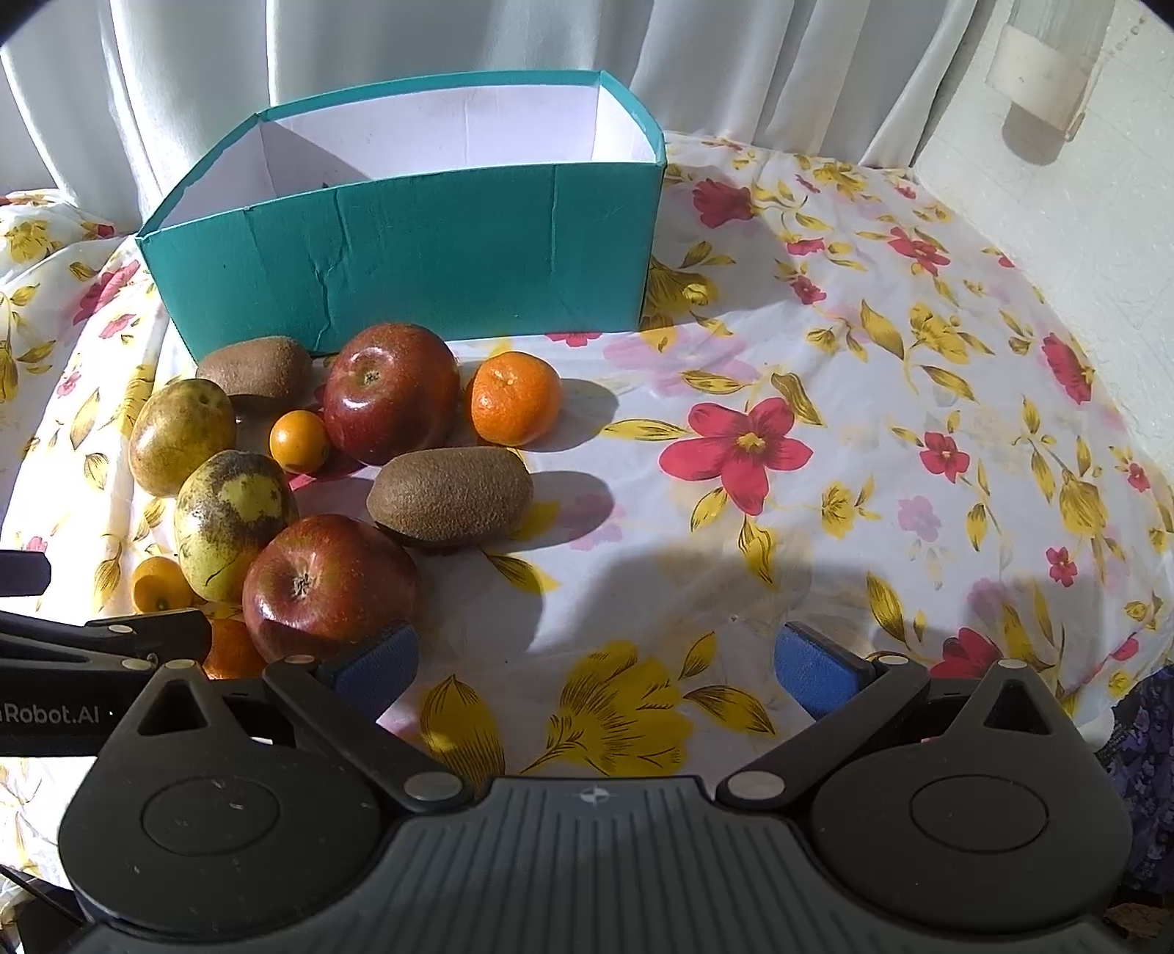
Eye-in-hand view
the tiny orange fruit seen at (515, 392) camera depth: 240 millimetres
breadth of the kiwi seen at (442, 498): 39 millimetres
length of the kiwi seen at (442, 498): 66 millimetres
